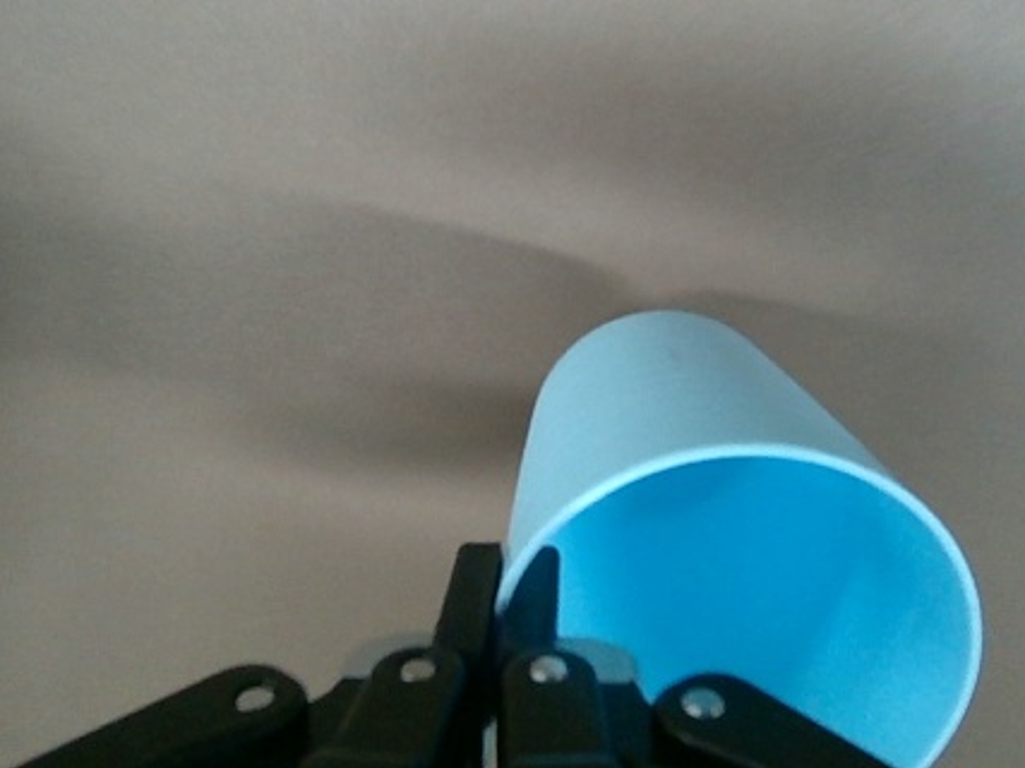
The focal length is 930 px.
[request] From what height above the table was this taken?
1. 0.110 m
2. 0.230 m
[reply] 2. 0.230 m
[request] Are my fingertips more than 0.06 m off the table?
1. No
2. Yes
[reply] 2. Yes
